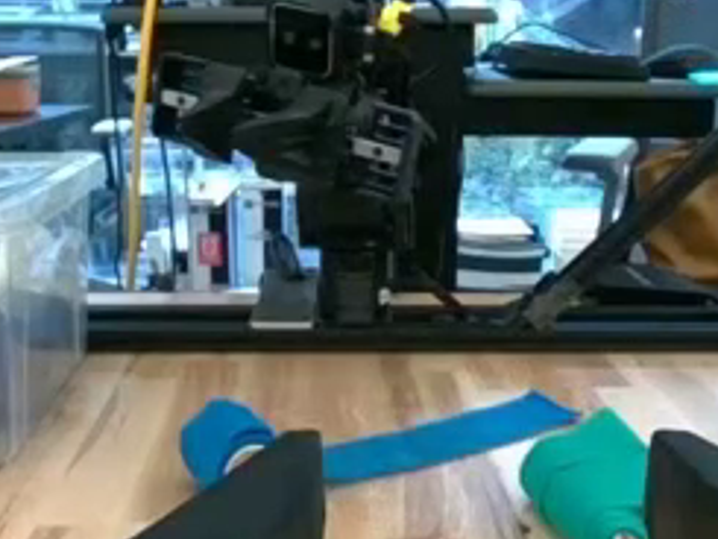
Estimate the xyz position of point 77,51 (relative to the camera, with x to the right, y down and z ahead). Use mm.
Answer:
(-944, -730, 3231)

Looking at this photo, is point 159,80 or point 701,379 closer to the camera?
point 159,80

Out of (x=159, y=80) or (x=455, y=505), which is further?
(x=159, y=80)

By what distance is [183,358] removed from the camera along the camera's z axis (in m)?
0.789

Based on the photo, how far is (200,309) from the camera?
86.9cm

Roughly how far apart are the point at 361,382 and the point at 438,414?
8.8 centimetres

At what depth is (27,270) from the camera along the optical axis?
1.969 ft

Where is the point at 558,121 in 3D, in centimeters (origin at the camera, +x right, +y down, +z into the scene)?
(30.0, -22.1, 143.2)

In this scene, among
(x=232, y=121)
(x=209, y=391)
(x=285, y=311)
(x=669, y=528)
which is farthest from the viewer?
(x=285, y=311)

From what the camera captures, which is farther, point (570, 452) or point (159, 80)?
point (159, 80)

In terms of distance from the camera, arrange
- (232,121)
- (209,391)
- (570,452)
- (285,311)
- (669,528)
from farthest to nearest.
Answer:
(285,311) > (209,391) > (232,121) > (570,452) > (669,528)

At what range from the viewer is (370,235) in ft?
2.538

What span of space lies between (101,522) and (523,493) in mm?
238

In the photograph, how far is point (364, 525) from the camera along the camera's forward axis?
0.504 meters

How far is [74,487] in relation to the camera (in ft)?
1.776

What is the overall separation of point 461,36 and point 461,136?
0.121 meters

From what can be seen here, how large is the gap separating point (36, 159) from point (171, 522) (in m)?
0.697

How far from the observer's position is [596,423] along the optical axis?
522mm

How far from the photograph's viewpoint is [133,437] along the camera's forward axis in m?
0.612

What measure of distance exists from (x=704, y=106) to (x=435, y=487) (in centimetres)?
107.9

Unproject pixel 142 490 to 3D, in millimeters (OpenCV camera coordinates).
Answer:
(-123, 126, 536)

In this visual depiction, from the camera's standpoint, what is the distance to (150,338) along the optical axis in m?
0.824

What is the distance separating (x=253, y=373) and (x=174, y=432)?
13.1cm
